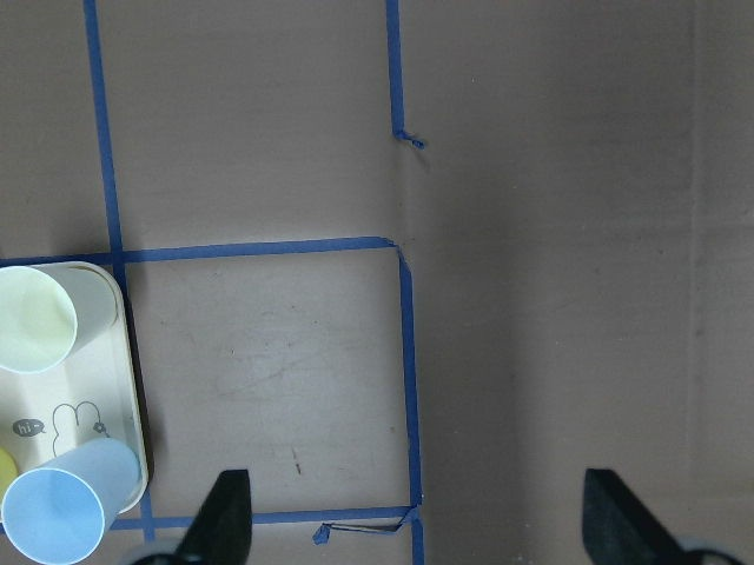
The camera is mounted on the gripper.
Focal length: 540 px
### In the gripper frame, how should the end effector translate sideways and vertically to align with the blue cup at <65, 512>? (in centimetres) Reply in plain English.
Shift 26.7 cm left and 15.6 cm down.

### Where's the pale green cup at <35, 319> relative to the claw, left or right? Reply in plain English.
The pale green cup at <35, 319>? left.

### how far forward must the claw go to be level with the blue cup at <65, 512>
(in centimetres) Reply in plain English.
Roughly 26.5 cm ahead of the tips.

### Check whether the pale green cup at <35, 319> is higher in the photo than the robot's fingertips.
Yes.

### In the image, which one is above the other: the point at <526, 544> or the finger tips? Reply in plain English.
The finger tips appear above the point at <526, 544> in the image.

